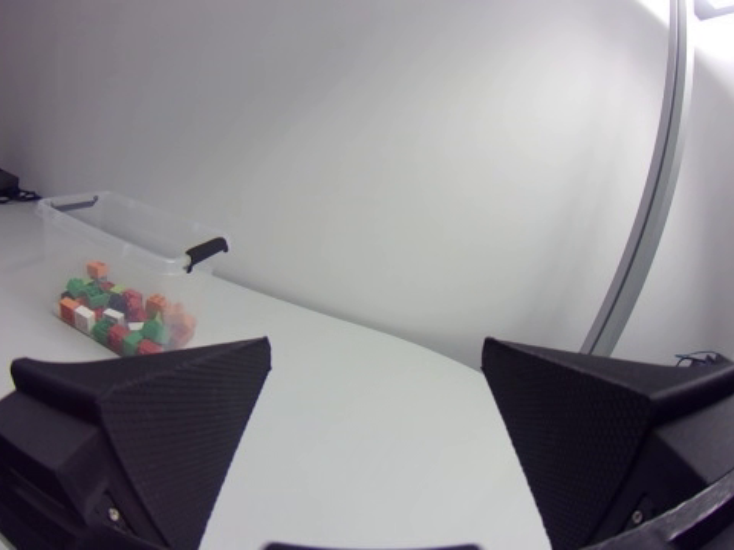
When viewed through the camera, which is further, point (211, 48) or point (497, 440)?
point (211, 48)

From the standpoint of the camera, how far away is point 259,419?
409 millimetres

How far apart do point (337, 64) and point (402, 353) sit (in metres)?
0.650

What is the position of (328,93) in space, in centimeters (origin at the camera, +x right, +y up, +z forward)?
(-8.8, 39.1, 67.9)

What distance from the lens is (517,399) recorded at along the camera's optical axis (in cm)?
7.8

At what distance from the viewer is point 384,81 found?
2.202 feet

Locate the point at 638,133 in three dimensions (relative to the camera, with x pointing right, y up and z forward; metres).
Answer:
(0.747, 0.382, 0.682)

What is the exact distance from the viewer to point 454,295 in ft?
2.658

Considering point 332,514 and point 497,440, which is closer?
point 332,514

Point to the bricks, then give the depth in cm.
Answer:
[120,317], 36.8 cm

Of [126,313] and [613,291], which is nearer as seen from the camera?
[126,313]

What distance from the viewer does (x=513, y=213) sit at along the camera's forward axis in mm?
753

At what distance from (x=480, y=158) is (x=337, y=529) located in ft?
2.415

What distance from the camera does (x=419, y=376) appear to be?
65.8cm

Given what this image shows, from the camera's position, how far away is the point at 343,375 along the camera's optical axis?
1.906 ft

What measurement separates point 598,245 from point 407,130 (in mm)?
582

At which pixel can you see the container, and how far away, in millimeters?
[120,243], 322 millimeters

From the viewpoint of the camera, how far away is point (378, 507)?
330 mm

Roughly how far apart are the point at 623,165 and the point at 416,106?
1.913 feet
